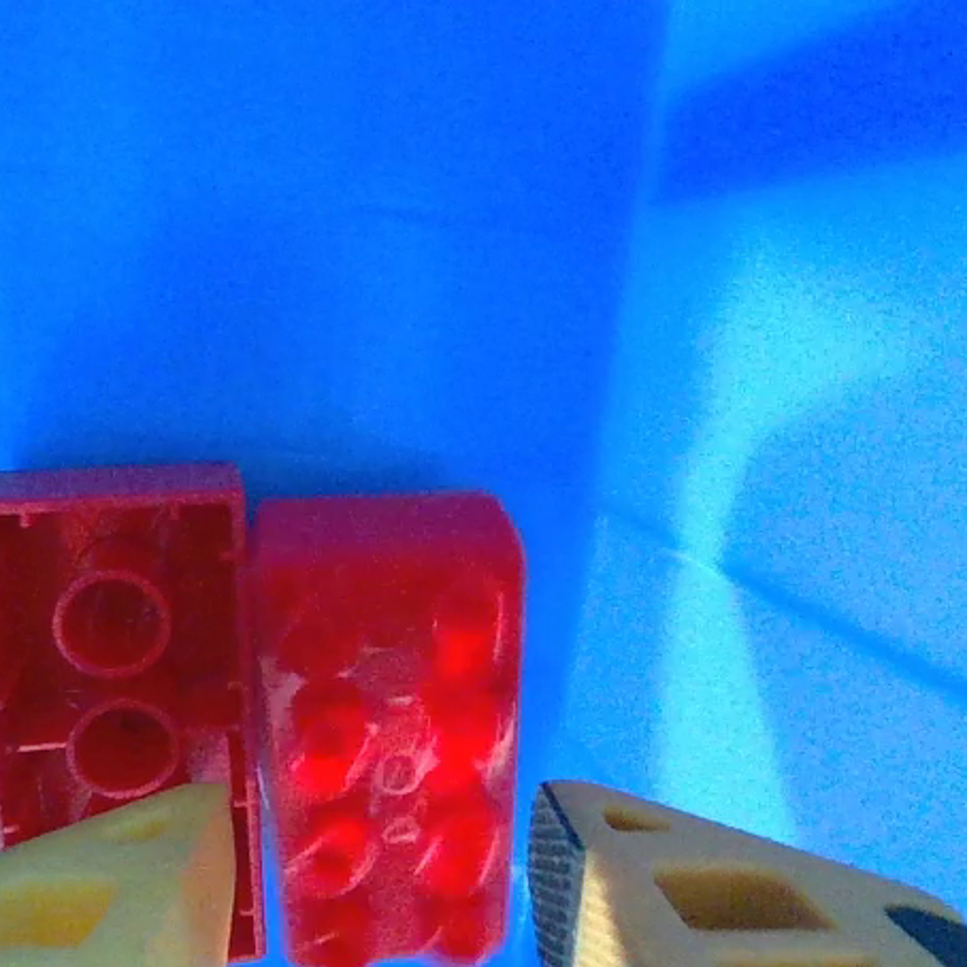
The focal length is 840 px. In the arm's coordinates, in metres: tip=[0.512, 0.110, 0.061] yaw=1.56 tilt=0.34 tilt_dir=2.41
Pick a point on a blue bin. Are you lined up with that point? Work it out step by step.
Blue bin: at (691, 277)
Where the gripper would land: (368, 790)
Gap right in the image ≈ 0.044 m
Gap up in the image ≈ 0.060 m
Image right, in the arm's axes = (cos(yaw), sin(yaw)) = (cos(1.56), sin(1.56)) = (0.011, 1.000)
Image up, in the arm's axes = (-sin(yaw), cos(yaw)) = (-1.000, 0.011)
Move = gap right * image right + gap up * image up = 0.044 * (0.011, 1.000) + 0.060 * (-1.000, 0.011) = (-0.060, 0.045) m
Goal = tip + move = (0.512, 0.110) + (-0.060, 0.045) = (0.452, 0.155) m
Length of the move = sqrt((-0.060)^2 + 0.045^2) = 0.075 m
Lined up (within 0.02 m)? 0.075 >= 0.02, so no
